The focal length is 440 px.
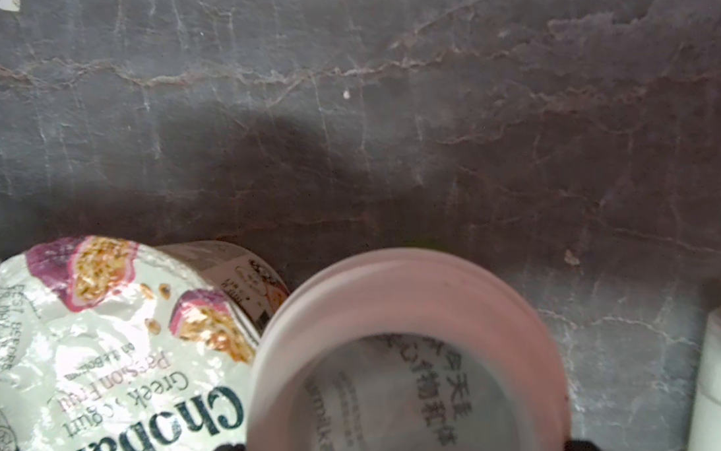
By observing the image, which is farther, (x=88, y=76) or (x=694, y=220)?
(x=88, y=76)

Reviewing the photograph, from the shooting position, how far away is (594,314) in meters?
0.15

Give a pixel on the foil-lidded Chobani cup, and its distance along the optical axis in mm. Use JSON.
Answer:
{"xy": [94, 392], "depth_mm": 129}

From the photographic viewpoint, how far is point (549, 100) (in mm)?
143

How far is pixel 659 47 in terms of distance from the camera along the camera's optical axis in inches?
5.29

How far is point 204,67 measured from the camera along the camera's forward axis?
0.16 m

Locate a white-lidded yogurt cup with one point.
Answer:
(410, 420)

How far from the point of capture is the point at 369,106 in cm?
15.4

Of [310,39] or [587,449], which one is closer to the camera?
[587,449]

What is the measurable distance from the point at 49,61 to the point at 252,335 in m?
0.13

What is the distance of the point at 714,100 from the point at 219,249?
0.17 m

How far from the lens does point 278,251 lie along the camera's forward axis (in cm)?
17.0

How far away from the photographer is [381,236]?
6.38 inches

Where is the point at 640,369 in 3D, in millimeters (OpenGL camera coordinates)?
(102, -49, -154)

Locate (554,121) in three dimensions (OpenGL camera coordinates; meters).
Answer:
(0.066, 0.033, -0.144)

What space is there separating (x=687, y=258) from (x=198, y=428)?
0.535 feet

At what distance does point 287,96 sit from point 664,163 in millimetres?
130

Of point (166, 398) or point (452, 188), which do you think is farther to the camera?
point (452, 188)

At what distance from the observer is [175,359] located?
122 millimetres
